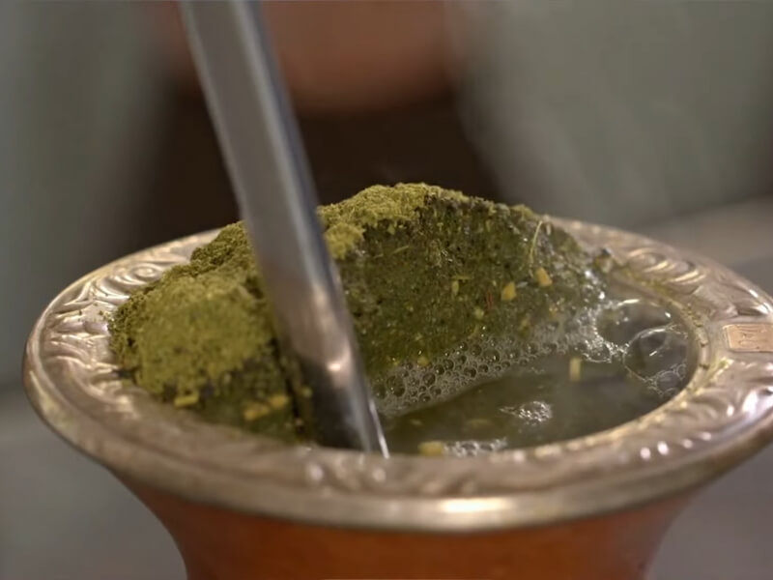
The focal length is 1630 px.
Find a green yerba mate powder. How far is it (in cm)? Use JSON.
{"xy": [386, 287], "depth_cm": 20.7}
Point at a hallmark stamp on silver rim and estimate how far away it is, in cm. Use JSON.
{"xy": [753, 337], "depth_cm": 21.3}
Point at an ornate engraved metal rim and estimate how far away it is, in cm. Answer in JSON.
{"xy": [434, 488], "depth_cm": 17.4}
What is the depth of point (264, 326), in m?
0.192
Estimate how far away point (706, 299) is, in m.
0.227
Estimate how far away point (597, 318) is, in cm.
22.8
